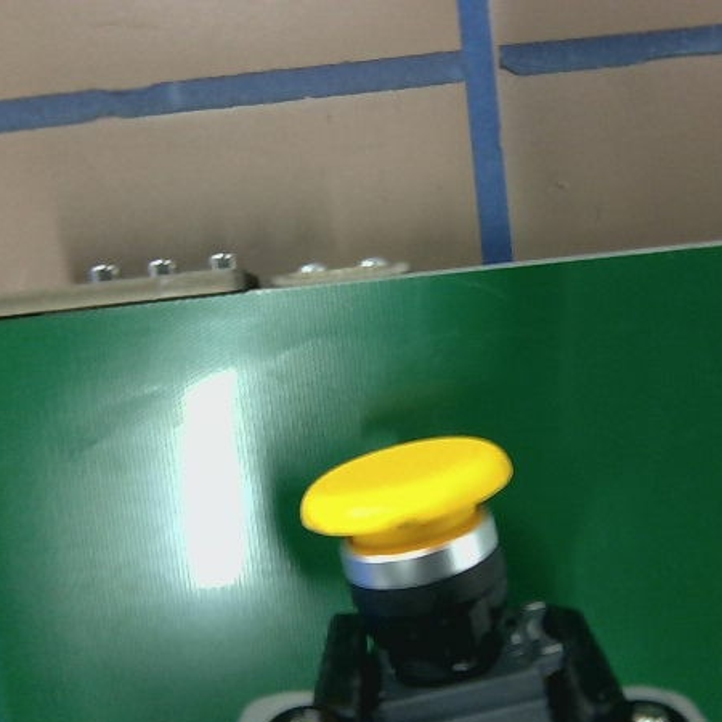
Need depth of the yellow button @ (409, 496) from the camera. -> 14.0 centimetres
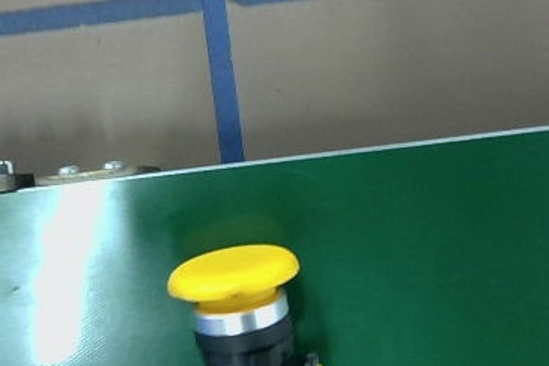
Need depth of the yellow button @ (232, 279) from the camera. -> 21.2 centimetres
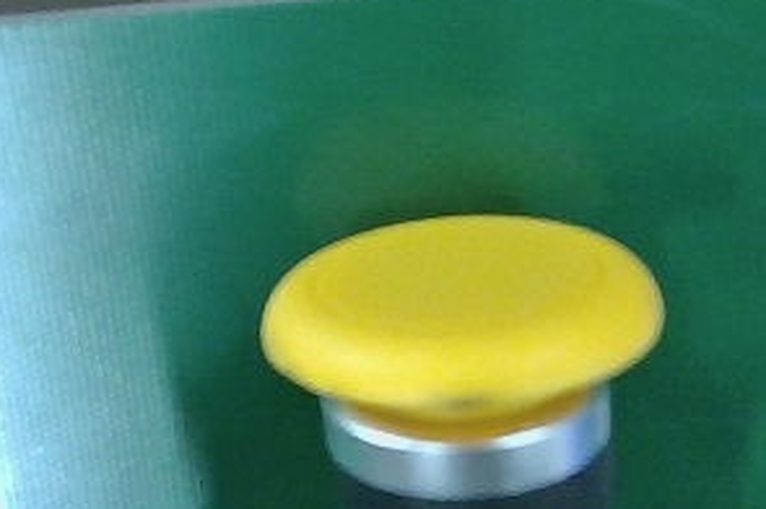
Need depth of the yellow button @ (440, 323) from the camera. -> 11.6 centimetres
